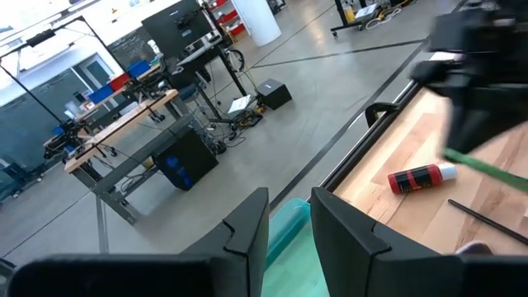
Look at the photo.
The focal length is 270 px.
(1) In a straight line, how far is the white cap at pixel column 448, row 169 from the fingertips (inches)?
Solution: about 16.2 in
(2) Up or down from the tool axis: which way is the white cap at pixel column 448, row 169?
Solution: down
